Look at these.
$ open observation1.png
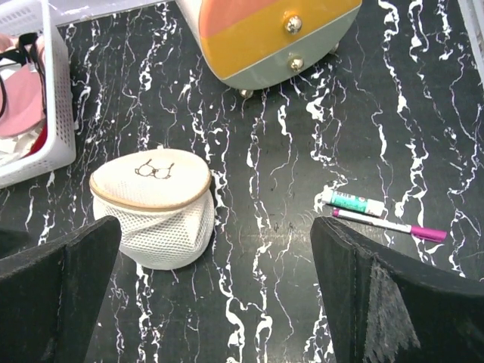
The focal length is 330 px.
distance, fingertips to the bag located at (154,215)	273 mm.
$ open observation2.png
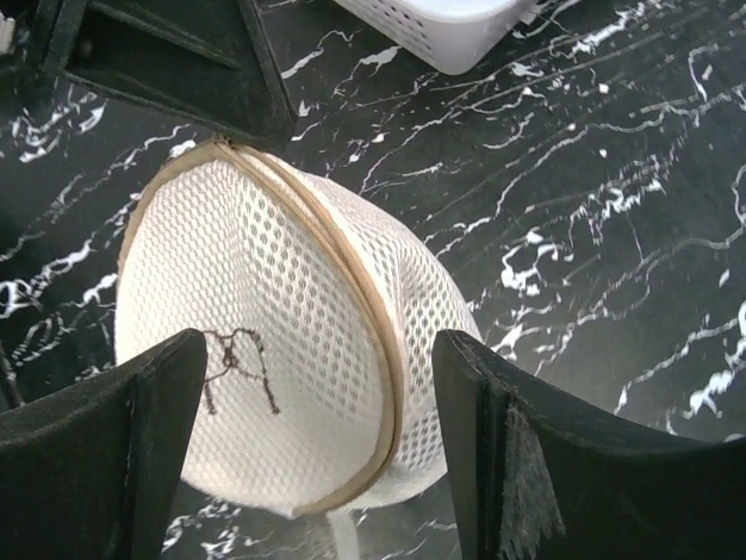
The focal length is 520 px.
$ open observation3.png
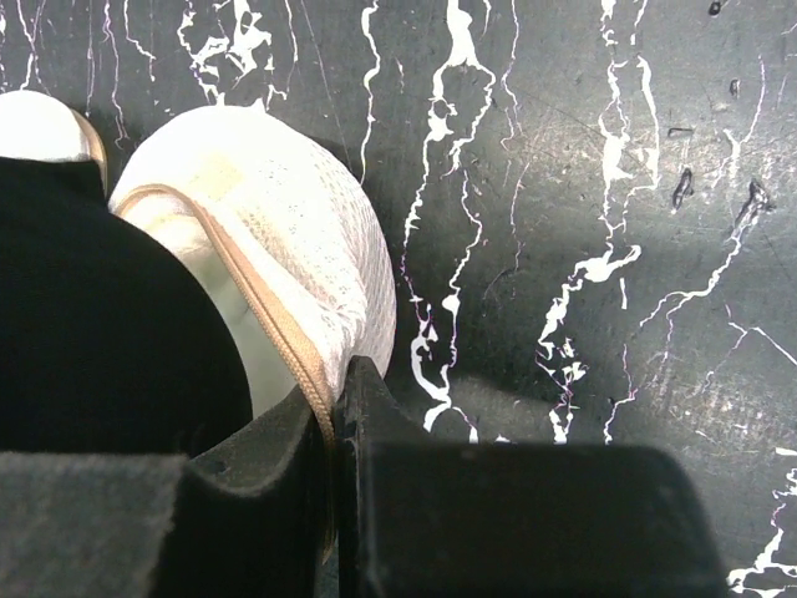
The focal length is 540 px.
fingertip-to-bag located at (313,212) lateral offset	6 mm to the left.
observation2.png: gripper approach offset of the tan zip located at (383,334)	17 mm.
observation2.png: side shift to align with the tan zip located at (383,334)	21 mm to the right.
